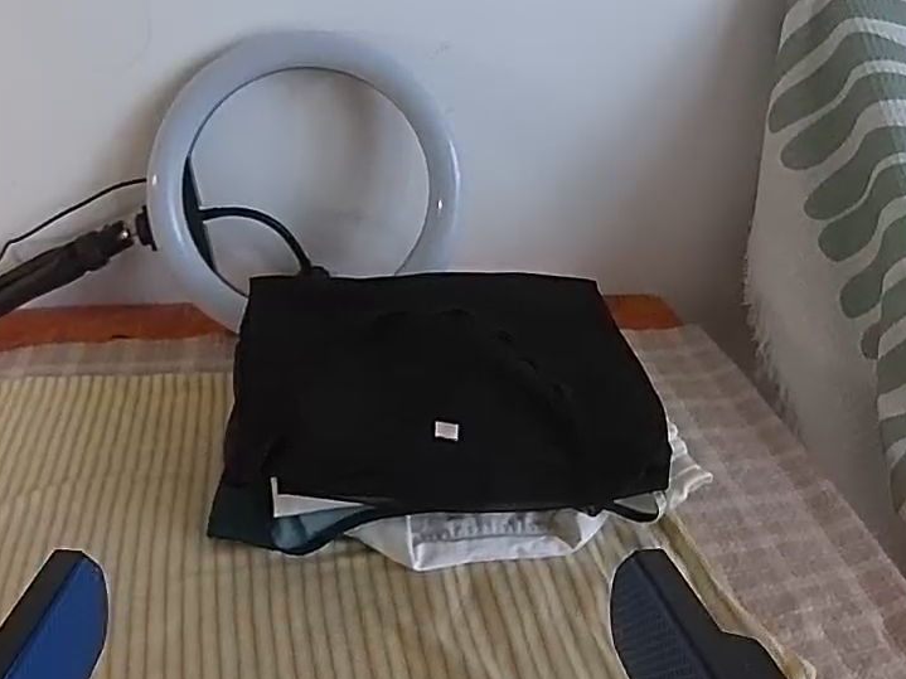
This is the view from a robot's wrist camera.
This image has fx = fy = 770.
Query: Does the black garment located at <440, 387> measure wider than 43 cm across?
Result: nope
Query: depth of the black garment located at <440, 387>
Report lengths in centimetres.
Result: It's about 41.4 cm away.
